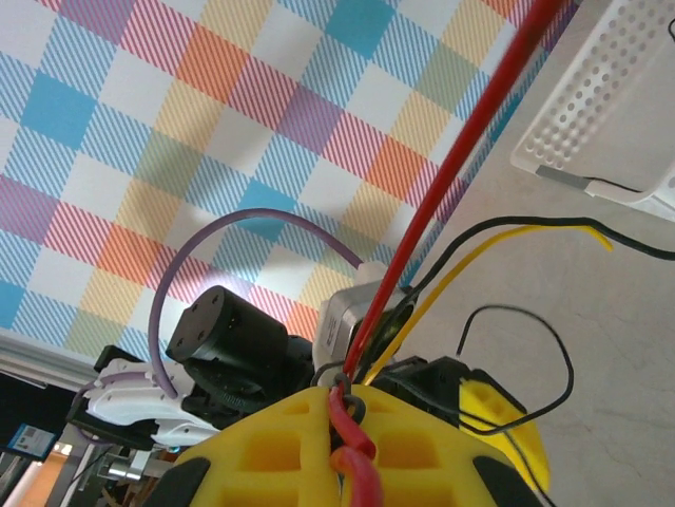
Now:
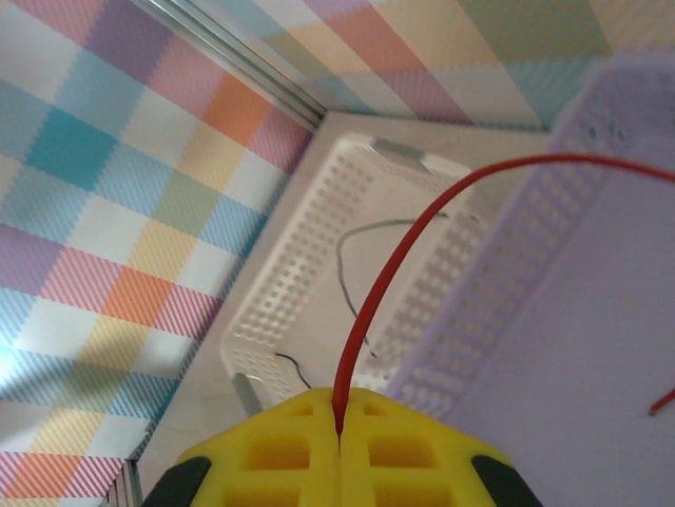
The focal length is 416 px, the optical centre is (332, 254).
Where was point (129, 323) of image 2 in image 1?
[384, 193]
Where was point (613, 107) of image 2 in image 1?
out of view
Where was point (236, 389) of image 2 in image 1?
[545, 175]
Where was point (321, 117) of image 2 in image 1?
out of view
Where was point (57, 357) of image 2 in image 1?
[327, 216]
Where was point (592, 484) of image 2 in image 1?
out of view
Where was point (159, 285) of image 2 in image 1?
[414, 158]
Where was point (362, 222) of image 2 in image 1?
out of view
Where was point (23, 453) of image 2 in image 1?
[293, 301]
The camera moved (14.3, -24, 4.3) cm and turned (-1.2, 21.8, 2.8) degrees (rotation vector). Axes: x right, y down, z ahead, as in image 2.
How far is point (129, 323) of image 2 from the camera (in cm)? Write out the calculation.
Match in image 1: (384, 193)
Lens distortion: small
Without the rotation = (384, 193) rotated by (1.2, -21.8, -2.8) degrees = (220, 184)
Parallax in y = 184 - 323 = -139 px
Pixels from centre = 184 - 254 = -70 px
Depth = (focal length · move down - pixels from centre · move ahead) / parallax = (416 · (-24) - (-70) · 4.3) / (-139) = (-9984 - (-301)) / (-139) = -9683 / (-139) = 69.7 cm
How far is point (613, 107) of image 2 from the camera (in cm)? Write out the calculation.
Match in image 1: out of view, so can't triangulate
Depth by eye ≈ 27.3 cm
